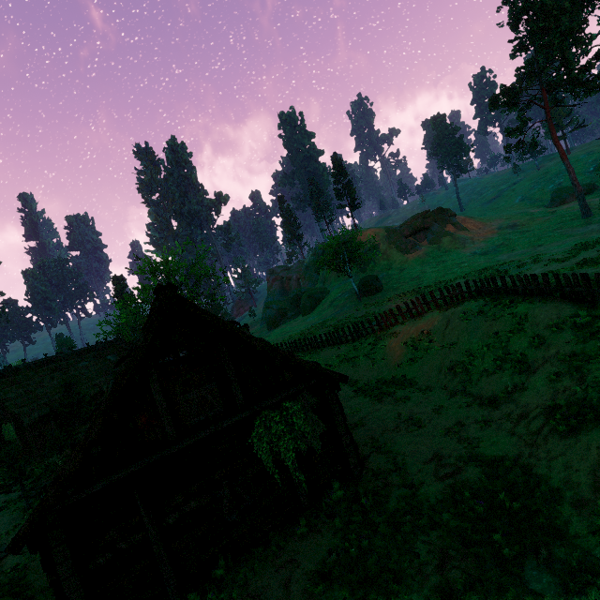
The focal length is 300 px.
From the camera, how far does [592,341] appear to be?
386 inches

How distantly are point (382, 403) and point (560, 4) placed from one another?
5040cm

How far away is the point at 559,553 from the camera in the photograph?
589cm

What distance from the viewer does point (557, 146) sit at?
123ft

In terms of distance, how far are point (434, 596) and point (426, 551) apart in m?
0.99

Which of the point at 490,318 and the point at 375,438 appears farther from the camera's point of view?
the point at 490,318

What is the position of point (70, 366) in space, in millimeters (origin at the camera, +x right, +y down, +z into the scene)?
(-22540, 6499, 29500)

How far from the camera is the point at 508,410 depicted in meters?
10.7

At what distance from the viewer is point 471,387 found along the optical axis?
526 inches

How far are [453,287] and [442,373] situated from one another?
21.2 feet

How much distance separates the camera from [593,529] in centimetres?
582

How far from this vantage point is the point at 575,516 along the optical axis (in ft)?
20.7

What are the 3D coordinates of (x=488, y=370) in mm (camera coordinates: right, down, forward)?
(8284, 3104, 13156)

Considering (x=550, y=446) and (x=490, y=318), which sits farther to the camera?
(x=490, y=318)

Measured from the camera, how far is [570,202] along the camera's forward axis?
47.0 m

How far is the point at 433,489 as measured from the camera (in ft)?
28.1

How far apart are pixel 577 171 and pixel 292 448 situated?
7659cm

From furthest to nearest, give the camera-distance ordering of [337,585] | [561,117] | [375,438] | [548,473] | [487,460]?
[561,117] → [375,438] → [487,460] → [548,473] → [337,585]

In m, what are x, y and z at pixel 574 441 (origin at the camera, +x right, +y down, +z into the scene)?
(6.90, 3.55, 7.55)

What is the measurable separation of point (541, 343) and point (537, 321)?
1.42 m

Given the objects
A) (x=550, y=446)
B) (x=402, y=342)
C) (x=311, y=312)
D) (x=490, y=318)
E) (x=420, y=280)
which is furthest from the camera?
(x=311, y=312)

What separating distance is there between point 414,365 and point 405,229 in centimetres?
4165

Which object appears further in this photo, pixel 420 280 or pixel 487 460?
pixel 420 280
